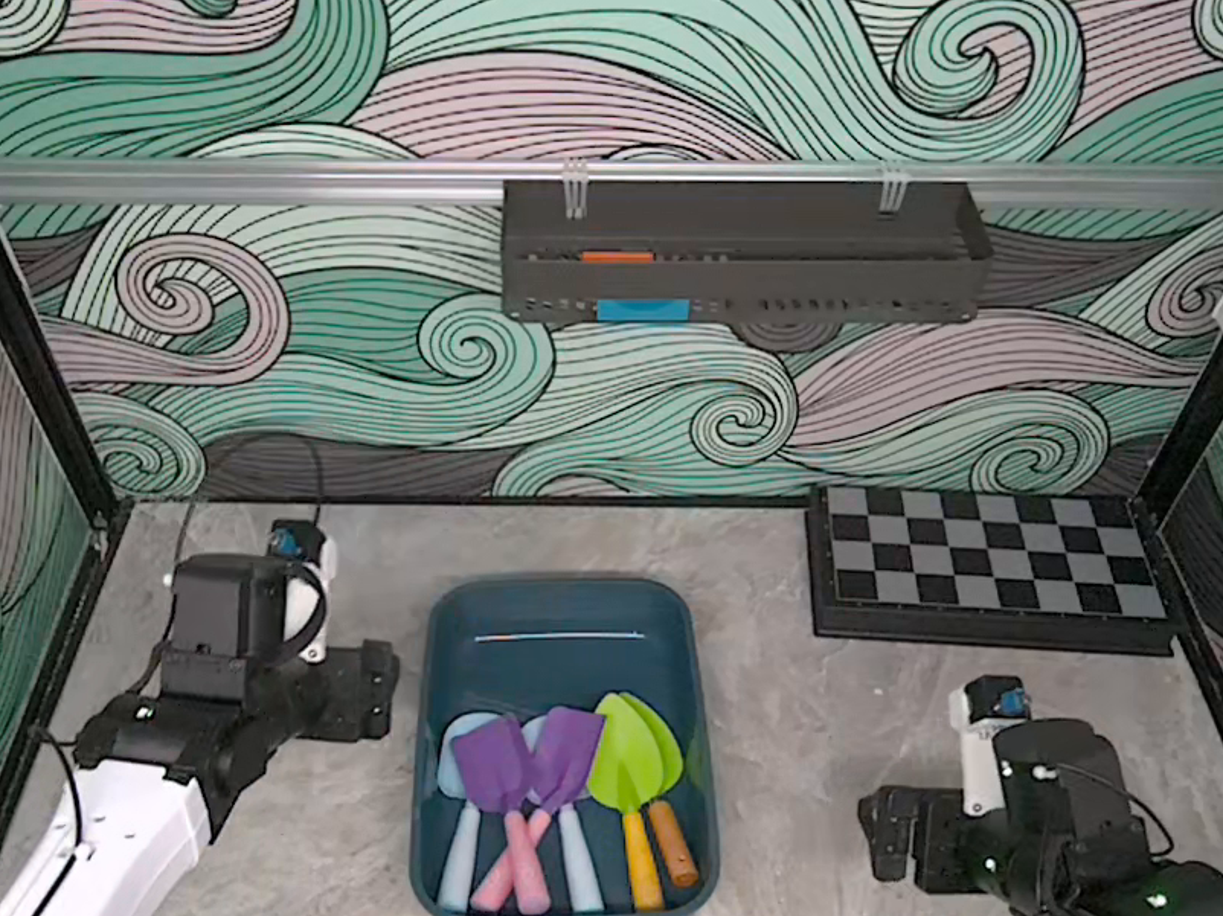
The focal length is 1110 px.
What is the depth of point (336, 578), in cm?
76.8
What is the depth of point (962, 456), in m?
1.24
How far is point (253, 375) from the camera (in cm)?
115.6
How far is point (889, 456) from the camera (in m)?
1.24
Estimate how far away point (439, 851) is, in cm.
94.1
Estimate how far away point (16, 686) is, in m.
1.11
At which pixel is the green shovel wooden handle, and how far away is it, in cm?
(662, 733), 102.2 cm
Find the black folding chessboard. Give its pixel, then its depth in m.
(1042, 567), 1.125 m
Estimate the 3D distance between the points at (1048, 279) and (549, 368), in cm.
49.5
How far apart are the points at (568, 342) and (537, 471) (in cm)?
17.2
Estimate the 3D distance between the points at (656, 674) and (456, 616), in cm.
20.2
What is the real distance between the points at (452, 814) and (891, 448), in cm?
63.4
